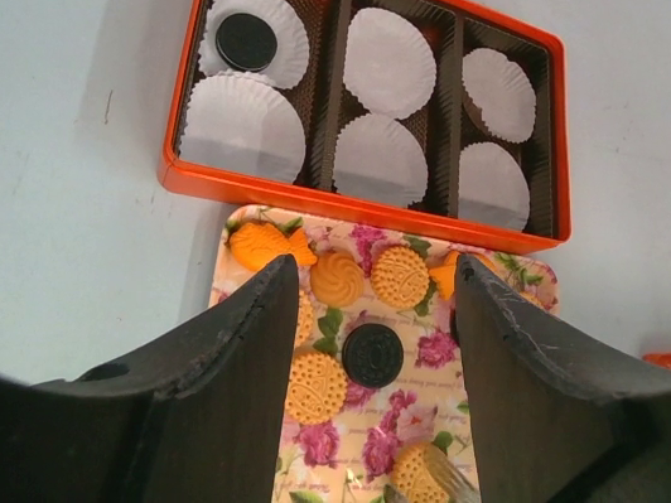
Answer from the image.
How much jaw opening does the orange cookie at (336, 270) require? A rough figure will do.

around 4 centimeters

What's the grasp width for the black cookie at (372, 351)? A rough figure will do.

around 5 centimeters

Estimate the camera's range to the orange cookie at (336, 270). A rough figure will do.

around 40 centimeters

